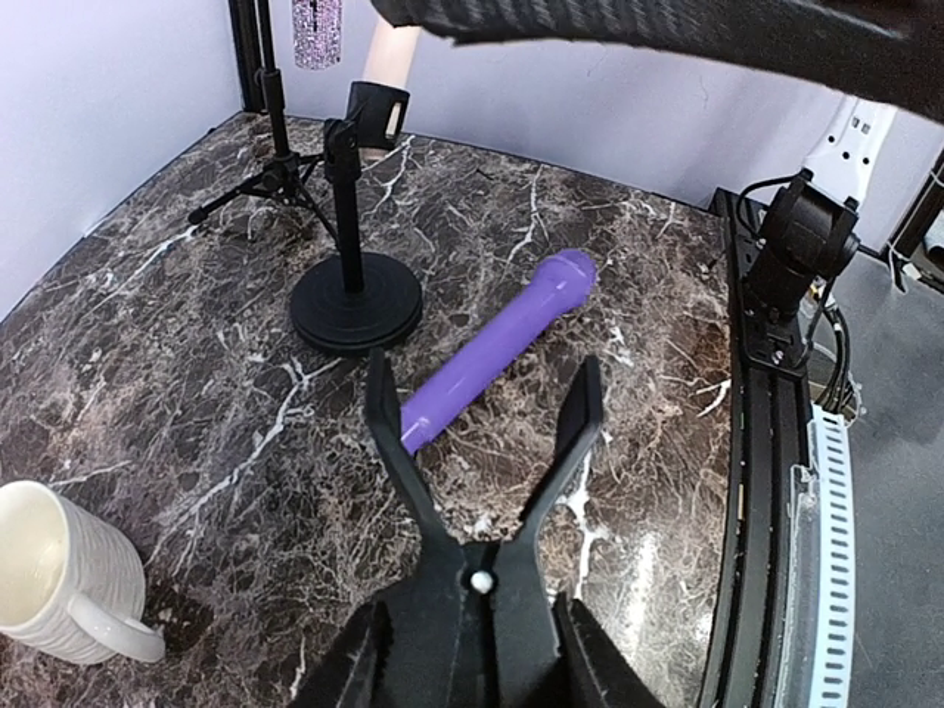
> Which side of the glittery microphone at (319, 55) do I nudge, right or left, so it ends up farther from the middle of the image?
Right
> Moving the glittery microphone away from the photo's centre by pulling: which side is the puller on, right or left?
Left
